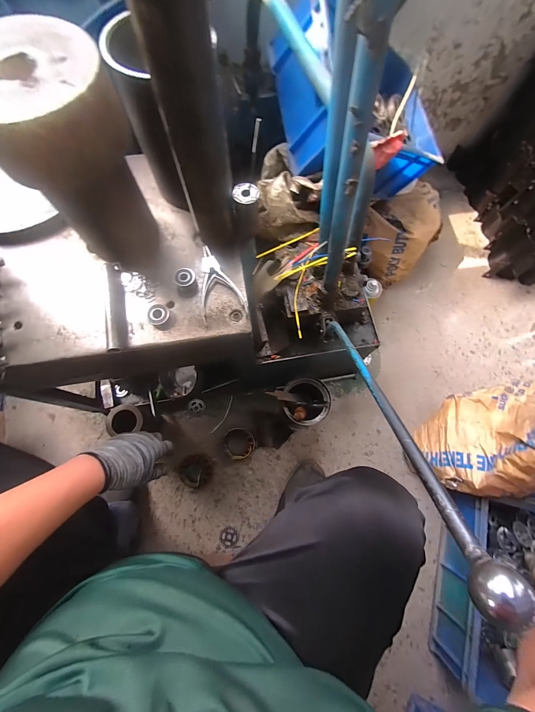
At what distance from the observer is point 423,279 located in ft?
3.194

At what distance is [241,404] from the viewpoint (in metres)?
0.824

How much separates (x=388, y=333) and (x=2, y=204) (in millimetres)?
965

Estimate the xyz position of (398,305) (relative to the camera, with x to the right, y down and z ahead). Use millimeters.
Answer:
(443, -169, 939)

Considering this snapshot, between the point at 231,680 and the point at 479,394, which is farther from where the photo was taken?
the point at 479,394

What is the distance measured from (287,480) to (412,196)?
0.886 m

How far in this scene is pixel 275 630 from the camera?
11.73 inches

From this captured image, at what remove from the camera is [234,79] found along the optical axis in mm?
607

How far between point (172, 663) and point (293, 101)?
834mm

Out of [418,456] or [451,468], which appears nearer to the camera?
[418,456]

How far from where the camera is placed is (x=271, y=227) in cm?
58.8

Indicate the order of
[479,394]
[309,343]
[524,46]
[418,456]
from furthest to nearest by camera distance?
[524,46]
[479,394]
[309,343]
[418,456]

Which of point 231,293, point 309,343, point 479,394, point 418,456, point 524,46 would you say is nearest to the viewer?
point 418,456

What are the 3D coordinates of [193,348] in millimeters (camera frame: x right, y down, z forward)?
(-196, -18, 742)

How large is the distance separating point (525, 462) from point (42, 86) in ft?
2.773

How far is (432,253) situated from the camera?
100.6 centimetres

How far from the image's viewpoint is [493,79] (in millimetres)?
879

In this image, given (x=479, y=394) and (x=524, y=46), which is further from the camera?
(x=524, y=46)

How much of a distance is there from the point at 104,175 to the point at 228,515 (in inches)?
29.88

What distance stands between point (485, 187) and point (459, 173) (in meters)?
0.138

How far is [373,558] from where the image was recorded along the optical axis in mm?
291

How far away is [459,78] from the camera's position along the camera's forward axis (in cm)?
85.7

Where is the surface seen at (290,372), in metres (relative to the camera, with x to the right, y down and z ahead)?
(0.071, 0.050, 0.834)
